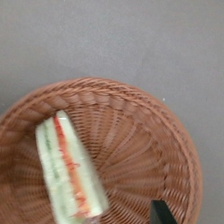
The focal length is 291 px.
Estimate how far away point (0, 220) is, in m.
0.392
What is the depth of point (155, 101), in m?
0.354
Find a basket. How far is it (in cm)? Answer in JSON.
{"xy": [154, 153], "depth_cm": 41.0}
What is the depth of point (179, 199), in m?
0.391
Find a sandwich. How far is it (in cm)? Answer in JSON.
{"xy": [70, 172], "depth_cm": 32.6}
